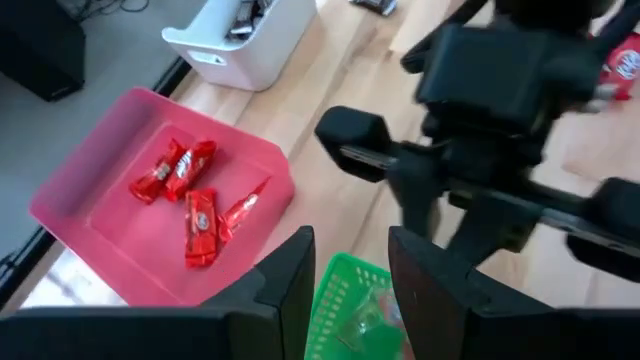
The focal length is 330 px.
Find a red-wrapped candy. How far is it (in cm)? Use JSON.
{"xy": [145, 188], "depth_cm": 38.6}
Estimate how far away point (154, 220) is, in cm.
38.5
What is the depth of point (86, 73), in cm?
206.4
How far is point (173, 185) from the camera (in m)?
0.380
